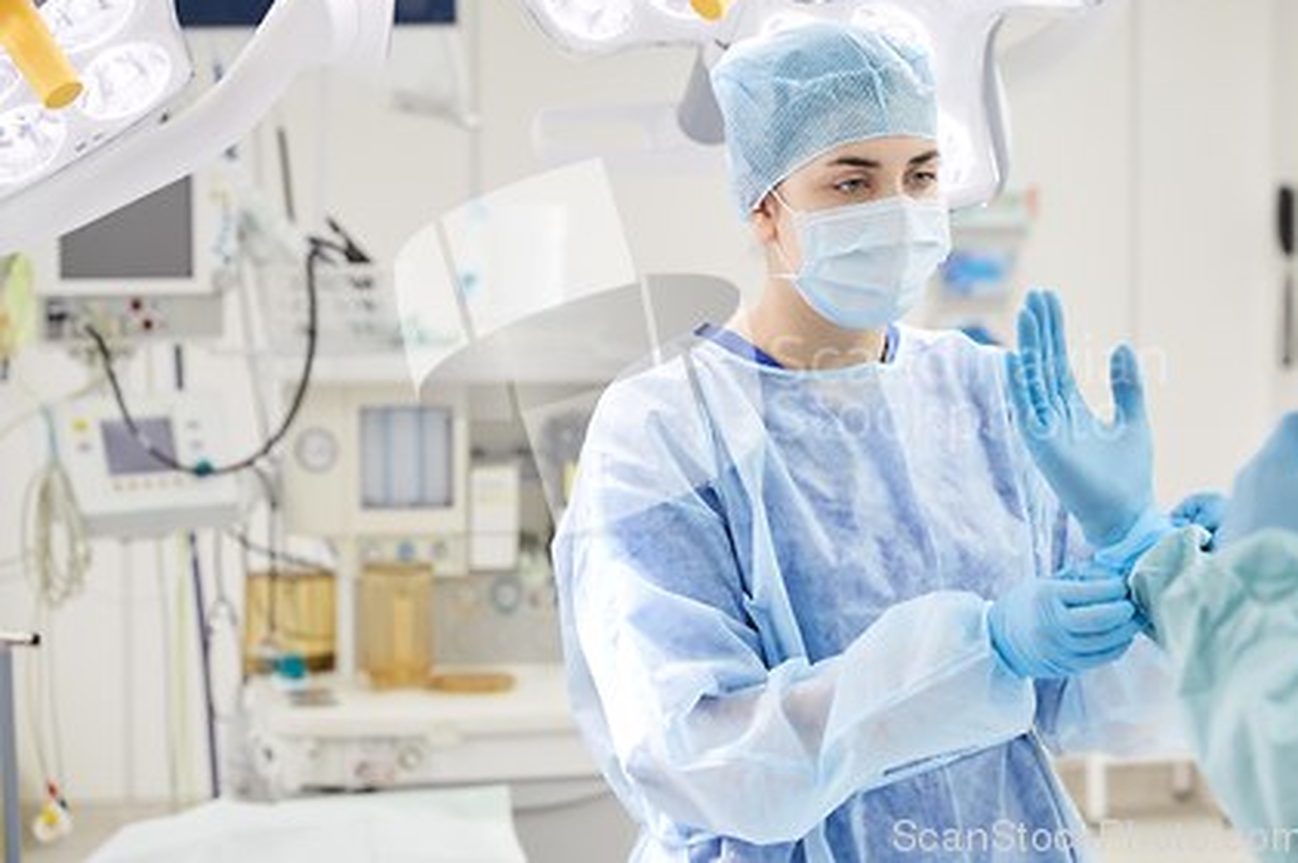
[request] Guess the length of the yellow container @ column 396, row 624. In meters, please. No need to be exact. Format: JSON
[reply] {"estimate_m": 0.2}
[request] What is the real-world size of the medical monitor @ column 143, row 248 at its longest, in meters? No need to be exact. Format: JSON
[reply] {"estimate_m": 0.3}
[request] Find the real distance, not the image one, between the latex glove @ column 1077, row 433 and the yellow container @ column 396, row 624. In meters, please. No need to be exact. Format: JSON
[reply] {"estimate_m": 1.5}
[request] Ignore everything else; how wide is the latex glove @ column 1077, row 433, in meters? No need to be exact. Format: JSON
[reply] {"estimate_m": 0.1}
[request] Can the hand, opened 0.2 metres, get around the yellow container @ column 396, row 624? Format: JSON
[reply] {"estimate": true}
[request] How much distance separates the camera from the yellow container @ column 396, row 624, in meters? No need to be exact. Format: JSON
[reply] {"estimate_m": 2.8}
